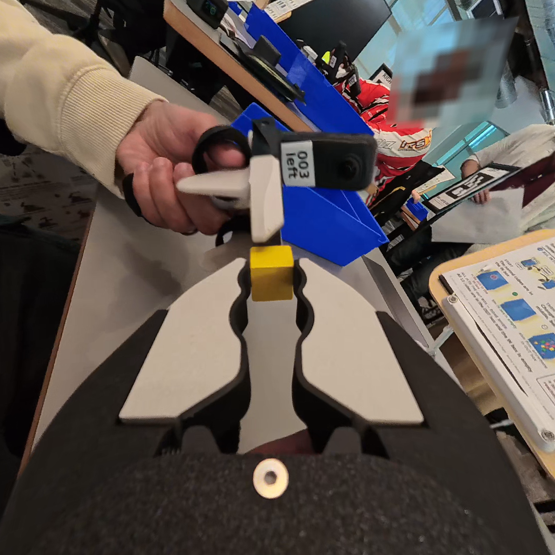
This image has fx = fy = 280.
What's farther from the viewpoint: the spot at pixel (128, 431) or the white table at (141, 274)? the white table at (141, 274)
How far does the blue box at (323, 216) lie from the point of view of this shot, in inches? approx. 17.9 inches
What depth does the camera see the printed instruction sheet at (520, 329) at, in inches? approx. 15.6 inches
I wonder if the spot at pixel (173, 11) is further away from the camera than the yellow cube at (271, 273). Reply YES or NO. YES
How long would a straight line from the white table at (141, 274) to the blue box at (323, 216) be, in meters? approx. 0.298 meters
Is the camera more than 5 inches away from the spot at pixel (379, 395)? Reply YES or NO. NO
